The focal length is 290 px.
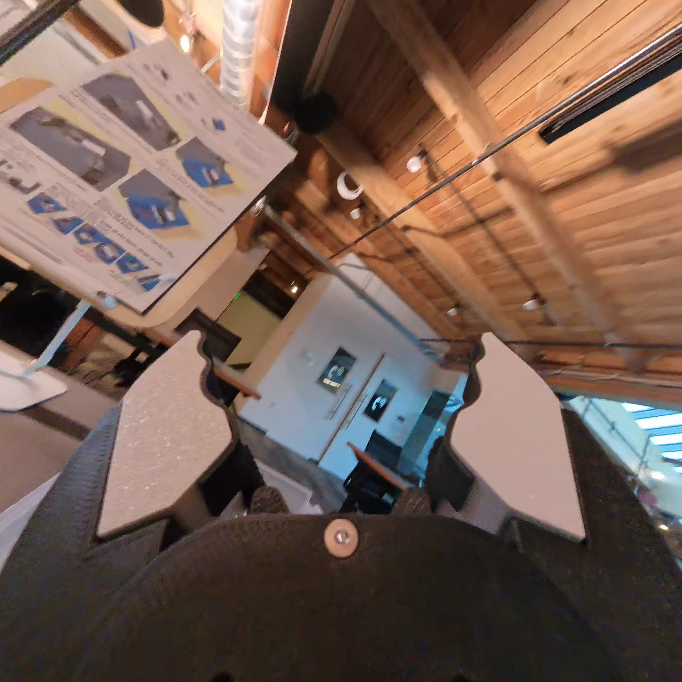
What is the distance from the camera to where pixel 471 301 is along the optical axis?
388.7 cm

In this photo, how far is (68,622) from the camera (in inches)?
1.70

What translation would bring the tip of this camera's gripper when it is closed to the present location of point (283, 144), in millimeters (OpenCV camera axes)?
(-115, -386, 428)

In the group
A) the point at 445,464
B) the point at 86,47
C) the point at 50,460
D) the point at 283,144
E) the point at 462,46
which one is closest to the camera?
the point at 445,464

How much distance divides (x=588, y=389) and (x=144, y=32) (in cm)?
568.8

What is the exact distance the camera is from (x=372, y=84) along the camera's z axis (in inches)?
100.10

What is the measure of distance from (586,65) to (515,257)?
1.757 metres

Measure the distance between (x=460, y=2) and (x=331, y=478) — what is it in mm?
5313

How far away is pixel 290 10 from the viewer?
138.5 centimetres

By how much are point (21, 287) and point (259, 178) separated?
1808 millimetres

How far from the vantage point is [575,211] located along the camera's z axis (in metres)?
2.489

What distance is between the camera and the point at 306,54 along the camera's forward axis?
1.952m

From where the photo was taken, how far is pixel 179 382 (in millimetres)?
89

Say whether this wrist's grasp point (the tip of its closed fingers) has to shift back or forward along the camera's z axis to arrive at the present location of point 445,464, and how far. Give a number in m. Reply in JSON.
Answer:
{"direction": "back", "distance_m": 0.073}

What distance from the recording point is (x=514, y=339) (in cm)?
420.6

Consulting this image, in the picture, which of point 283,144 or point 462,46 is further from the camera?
point 462,46

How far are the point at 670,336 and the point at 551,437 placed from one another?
14.767 feet

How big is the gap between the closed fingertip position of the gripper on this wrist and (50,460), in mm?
365

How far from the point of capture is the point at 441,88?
6.665ft

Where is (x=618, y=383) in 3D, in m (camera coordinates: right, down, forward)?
(3.373, 0.520, 3.476)

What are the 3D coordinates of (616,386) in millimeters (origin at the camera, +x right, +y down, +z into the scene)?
(3342, 554, 3476)

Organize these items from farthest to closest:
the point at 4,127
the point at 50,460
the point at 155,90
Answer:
the point at 155,90 → the point at 4,127 → the point at 50,460

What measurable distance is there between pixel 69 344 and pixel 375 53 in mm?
3309

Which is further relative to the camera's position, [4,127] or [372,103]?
[372,103]

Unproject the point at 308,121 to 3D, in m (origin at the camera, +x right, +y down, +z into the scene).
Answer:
(-0.294, -1.987, 2.588)

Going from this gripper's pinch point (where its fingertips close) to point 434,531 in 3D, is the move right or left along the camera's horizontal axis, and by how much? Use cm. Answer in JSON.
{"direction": "right", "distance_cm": 1.7}

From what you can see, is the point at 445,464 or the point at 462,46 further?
the point at 462,46
